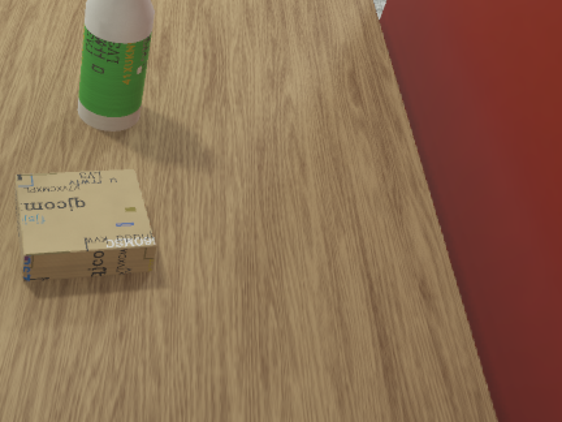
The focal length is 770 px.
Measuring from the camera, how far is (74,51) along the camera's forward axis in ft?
2.320

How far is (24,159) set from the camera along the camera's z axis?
58.8 cm

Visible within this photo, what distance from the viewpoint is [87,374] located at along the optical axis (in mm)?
470

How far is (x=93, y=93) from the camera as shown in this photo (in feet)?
2.009

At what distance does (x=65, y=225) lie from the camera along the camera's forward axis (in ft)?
1.684

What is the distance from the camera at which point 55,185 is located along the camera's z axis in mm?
538

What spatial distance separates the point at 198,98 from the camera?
69.9cm

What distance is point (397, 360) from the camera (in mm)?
539

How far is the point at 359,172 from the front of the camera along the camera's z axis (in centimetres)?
67.5
